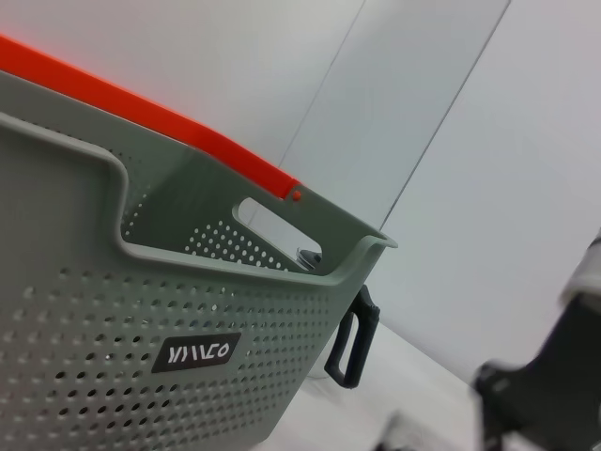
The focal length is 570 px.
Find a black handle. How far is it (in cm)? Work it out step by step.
Location: (362, 307)
Edge pixels: (338, 383), (368, 293)
Apparent span = √((368 − 338)² + (383 − 293)²) = 95 px
Real span ≈ 9.8 cm
Depth = focal length × real span ÷ apparent span = 570 × 9.8 ÷ 95 = 58.8 cm
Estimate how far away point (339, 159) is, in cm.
78.7
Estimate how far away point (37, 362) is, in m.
0.24
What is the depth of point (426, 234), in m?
0.97
